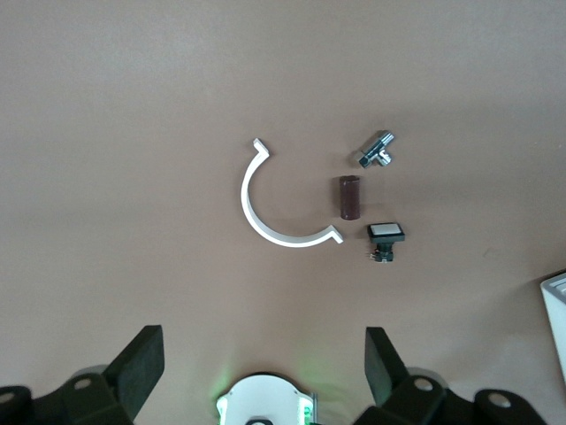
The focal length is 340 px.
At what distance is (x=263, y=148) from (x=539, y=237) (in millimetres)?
463

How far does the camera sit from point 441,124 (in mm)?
482

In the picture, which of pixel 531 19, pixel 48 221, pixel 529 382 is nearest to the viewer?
pixel 531 19

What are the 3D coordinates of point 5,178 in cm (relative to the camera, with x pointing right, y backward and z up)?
(-42.7, -51.7, 5.8)

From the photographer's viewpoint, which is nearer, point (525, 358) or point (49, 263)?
point (49, 263)

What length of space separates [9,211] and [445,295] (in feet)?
2.392

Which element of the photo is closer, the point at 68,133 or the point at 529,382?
the point at 68,133

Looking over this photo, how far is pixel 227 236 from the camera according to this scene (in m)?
0.550

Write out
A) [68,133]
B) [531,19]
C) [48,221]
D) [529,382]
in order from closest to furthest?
[531,19] → [68,133] → [48,221] → [529,382]

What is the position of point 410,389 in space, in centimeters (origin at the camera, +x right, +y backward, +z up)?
(3.8, -10.3, -5.3)

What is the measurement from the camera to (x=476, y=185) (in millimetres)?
514

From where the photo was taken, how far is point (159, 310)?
60.6cm

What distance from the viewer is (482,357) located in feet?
2.100

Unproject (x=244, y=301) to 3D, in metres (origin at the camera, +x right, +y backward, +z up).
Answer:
(-0.072, -0.597, -0.148)

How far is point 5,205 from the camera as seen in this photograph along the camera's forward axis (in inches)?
21.04

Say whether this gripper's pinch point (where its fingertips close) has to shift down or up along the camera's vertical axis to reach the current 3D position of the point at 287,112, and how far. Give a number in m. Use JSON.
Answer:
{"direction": "up", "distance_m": 0.206}

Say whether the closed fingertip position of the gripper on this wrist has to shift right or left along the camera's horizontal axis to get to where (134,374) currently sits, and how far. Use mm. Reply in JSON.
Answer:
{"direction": "left", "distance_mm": 44}

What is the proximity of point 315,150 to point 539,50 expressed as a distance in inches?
12.50

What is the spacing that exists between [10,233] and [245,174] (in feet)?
1.313

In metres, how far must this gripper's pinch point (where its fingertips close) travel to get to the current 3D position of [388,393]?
0.066

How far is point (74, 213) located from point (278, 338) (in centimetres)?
40.3

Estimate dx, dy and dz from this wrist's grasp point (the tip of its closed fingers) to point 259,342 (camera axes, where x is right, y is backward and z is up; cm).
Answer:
(-3.8, -46.6, -17.0)

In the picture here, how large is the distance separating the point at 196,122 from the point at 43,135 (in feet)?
0.741

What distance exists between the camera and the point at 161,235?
0.551 meters

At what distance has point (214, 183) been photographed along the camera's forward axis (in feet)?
1.698

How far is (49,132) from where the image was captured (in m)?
0.491

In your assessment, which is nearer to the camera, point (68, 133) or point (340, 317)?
point (68, 133)
